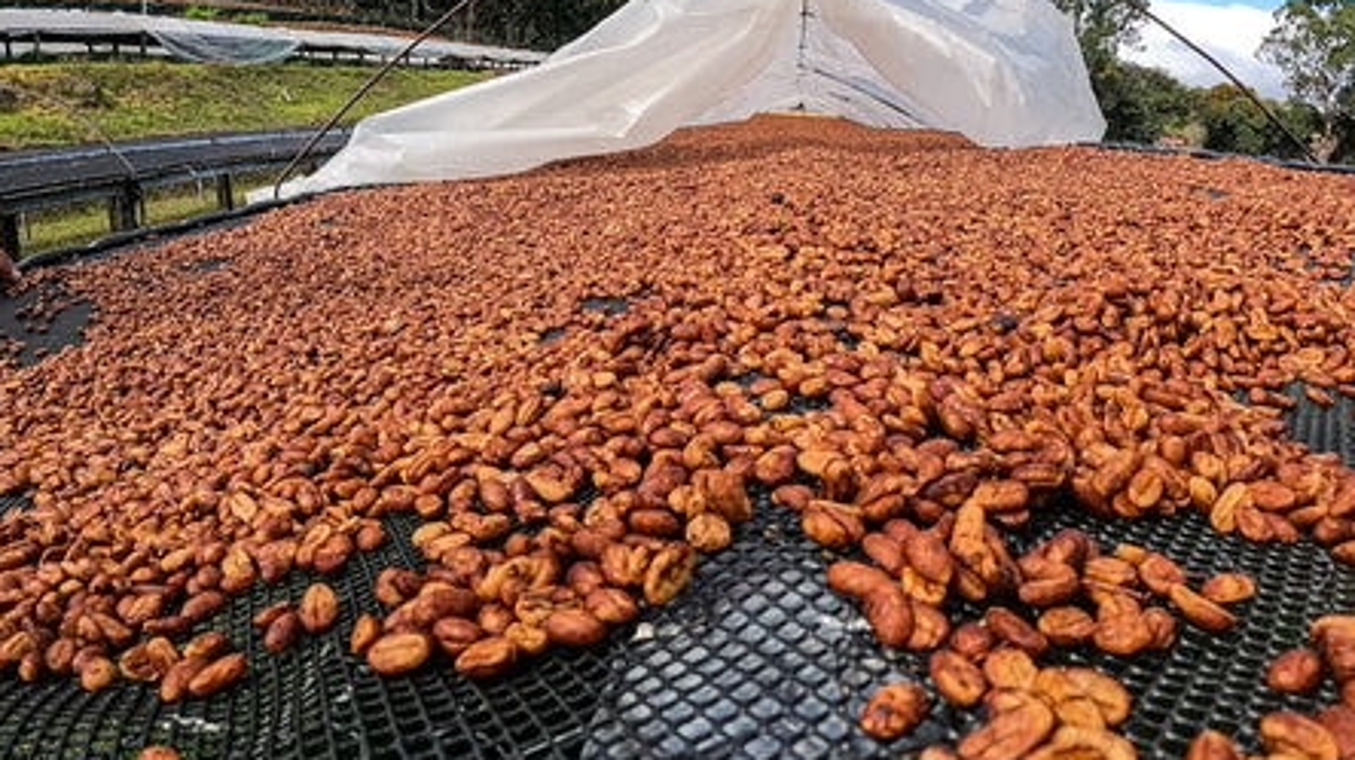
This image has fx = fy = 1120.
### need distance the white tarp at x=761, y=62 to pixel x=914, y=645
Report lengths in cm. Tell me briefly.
About 146.8 cm apart.

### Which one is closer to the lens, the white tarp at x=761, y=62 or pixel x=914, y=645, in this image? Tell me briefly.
Pixel x=914, y=645.

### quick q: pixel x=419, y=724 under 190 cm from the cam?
Yes

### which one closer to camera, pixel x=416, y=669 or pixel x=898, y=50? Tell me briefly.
Looks like pixel x=416, y=669.

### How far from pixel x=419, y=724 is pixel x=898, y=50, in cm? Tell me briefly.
Around 162.2 cm, point to point.

